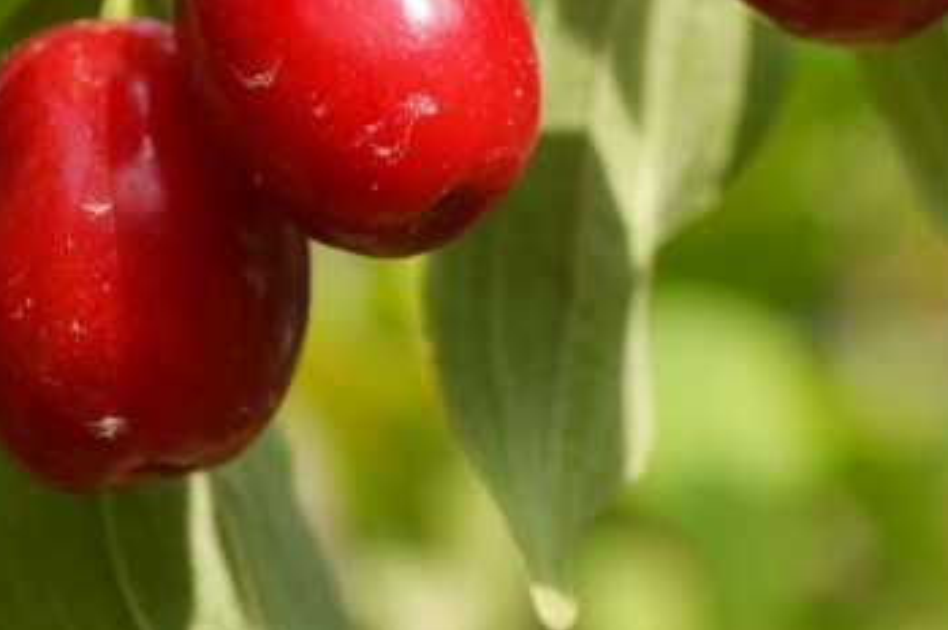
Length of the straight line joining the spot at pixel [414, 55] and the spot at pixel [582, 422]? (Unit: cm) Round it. 4 centimetres
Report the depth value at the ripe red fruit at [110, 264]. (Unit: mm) 156 millimetres
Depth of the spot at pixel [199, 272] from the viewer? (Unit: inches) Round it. 6 inches
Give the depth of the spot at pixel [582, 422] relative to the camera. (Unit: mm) 186 millimetres
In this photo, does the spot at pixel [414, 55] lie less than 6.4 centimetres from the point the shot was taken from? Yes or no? no
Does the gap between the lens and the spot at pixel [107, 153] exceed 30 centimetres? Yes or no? no
